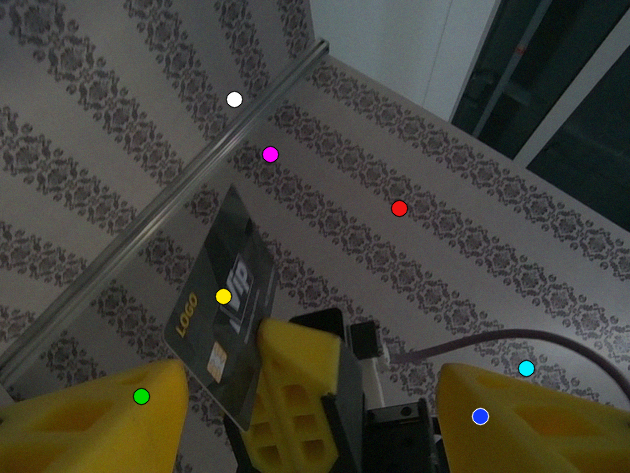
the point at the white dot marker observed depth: 81 cm
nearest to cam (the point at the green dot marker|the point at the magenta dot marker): the point at the green dot marker
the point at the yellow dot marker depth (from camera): 13 cm
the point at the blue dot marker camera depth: 7 cm
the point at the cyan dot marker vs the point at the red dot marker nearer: the point at the cyan dot marker
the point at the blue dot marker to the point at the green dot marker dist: 6 cm
